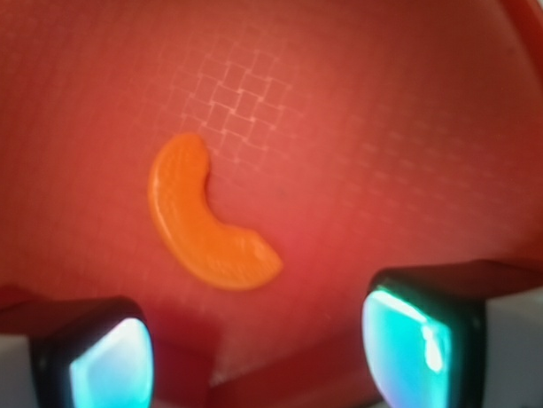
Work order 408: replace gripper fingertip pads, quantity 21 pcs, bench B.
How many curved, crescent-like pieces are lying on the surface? There is one curved piece.
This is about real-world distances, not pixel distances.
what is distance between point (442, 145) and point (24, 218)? About 6.6 inches
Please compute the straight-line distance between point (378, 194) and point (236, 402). About 3.7 inches
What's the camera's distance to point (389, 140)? About 4.5 inches
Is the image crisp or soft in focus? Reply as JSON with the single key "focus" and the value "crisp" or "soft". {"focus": "soft"}
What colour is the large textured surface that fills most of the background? The surface is red.
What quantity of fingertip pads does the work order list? 21 pcs
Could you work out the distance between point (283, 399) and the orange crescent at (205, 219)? About 2.7 inches
